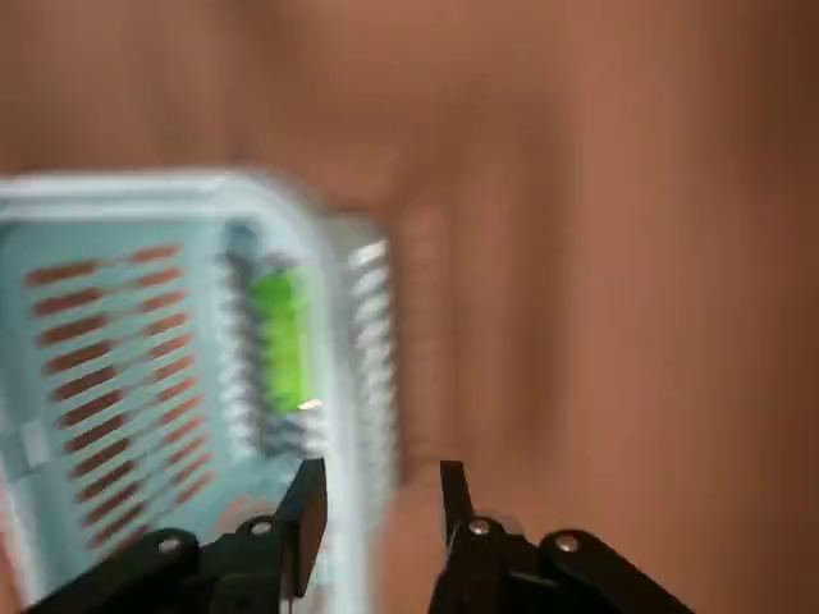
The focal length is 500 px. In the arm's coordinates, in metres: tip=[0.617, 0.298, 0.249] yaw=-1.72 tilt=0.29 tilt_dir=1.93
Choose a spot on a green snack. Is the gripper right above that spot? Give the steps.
Green snack: pixel (279, 301)
Going straight down, the gripper lands at: (479, 302)
Offset right in the picture ≈ -0.153 m
Offset up in the picture ≈ 0.000 m
Picture right, in the arm's axes = (cos(yaw), sin(yaw)) = (cos(-1.72), sin(-1.72)) = (-0.149, -0.989)
Picture up, in the arm's axes = (-sin(yaw), cos(yaw)) = (0.989, -0.149)
Move = offset right × picture right + offset up × picture up = -0.153 × (-0.149, -0.989) + 0.000 × (0.989, -0.149) = (0.023, 0.151) m
Target = tip + move = (0.617, 0.298) + (0.023, 0.151) = (0.640, 0.449) m
Distance to move = √(0.023² + 0.151²) = 0.153 m
Lined up (within 0.02 m)? 0.153 ≥ 0.02, so no
